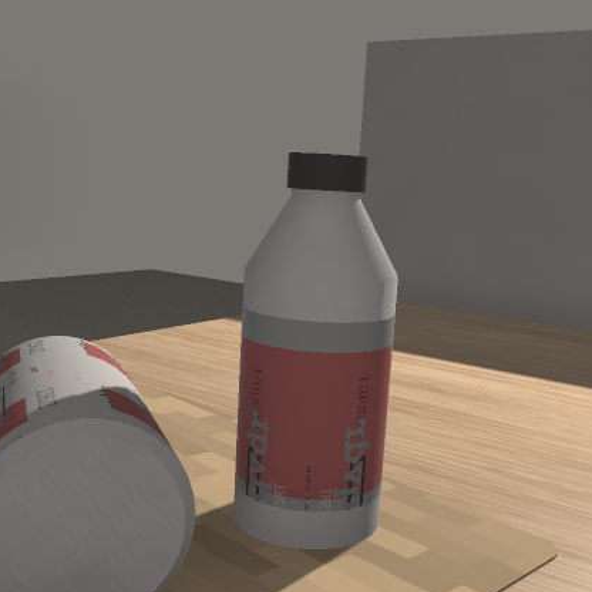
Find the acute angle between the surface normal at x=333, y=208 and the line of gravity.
60°
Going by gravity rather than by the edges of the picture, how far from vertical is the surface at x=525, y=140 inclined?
0°
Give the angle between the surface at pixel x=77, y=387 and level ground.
2°
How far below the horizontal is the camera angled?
8°
